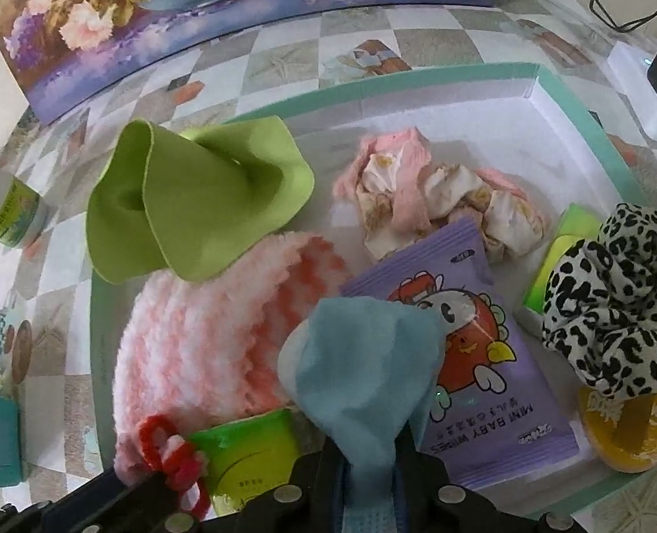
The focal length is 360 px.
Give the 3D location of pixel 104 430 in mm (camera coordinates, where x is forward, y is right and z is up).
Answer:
(135, -113, -73)

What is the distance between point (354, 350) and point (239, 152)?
126 millimetres

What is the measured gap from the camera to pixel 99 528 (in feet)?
0.23

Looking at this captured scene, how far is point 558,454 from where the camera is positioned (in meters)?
0.09

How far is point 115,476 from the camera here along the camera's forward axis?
113mm

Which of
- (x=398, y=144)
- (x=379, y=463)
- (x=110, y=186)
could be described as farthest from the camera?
(x=398, y=144)

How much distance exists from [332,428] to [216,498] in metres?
0.07

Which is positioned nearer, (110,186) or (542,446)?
(542,446)

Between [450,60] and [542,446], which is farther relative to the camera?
[450,60]

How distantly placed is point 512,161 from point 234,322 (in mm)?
169

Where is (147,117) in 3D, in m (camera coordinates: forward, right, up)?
(0.274, -0.165, 0.142)

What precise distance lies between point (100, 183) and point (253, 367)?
100 millimetres

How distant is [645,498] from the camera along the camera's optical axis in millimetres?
92

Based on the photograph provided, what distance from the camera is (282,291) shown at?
0.445ft

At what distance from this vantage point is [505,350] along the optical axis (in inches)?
4.30

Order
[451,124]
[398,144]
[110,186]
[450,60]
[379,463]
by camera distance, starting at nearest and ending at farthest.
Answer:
[379,463], [110,186], [398,144], [451,124], [450,60]

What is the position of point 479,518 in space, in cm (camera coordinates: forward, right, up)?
(5.7, 3.2, -5.3)

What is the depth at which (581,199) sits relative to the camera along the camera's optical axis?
0.16 m

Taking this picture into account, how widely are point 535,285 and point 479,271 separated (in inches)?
1.13

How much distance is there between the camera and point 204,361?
12.8 centimetres

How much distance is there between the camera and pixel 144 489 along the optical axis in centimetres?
9.8

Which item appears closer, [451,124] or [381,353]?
[381,353]

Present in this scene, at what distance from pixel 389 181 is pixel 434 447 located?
0.376 ft
